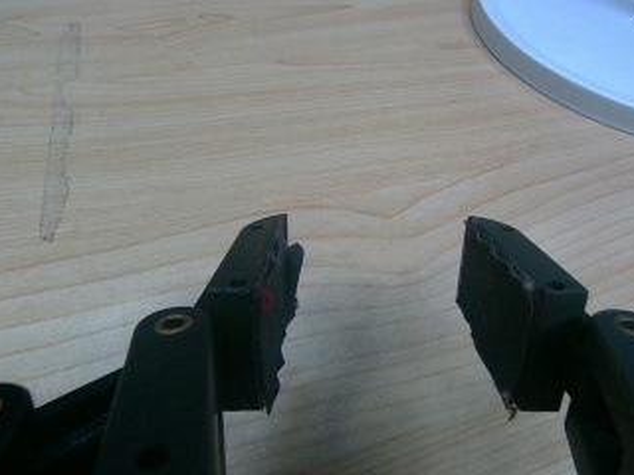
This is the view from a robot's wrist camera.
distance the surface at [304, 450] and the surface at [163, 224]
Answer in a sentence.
I'd say 9.3 cm.

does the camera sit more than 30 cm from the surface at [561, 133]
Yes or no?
No.

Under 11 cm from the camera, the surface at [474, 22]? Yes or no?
No.

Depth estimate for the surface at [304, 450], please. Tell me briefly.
About 11.7 cm from the camera.

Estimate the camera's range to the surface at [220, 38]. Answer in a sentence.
I'd estimate 23.5 cm.

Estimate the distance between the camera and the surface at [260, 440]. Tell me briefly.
Estimated at 11.8 cm.

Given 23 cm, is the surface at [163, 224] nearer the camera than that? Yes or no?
Yes.

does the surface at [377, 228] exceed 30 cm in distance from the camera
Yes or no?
No.

